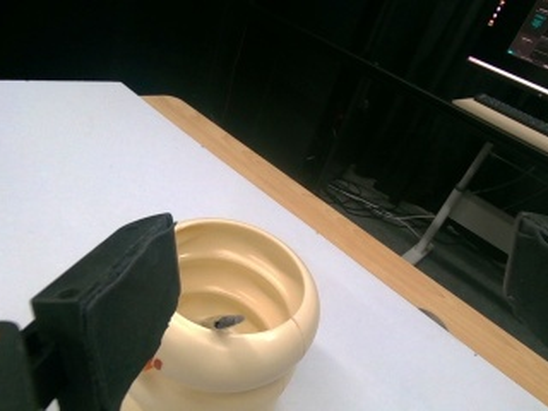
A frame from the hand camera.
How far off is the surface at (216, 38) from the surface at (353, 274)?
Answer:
1.29 m
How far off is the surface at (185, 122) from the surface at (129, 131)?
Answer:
0.13 m
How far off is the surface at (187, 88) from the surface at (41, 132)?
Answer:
1.13 m
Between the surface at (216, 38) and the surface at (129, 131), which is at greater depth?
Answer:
the surface at (216, 38)
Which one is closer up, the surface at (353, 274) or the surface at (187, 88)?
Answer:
the surface at (353, 274)
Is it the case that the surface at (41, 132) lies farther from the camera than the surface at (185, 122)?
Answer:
no
